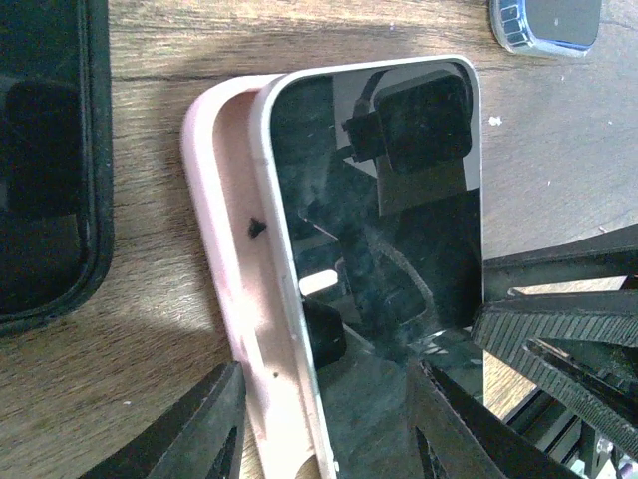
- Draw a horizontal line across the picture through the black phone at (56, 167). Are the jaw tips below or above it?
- below
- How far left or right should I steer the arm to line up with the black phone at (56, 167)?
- left: 44 mm
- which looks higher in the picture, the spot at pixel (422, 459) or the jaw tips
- the jaw tips
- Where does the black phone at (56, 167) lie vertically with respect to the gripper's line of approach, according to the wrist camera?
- up: 56 mm
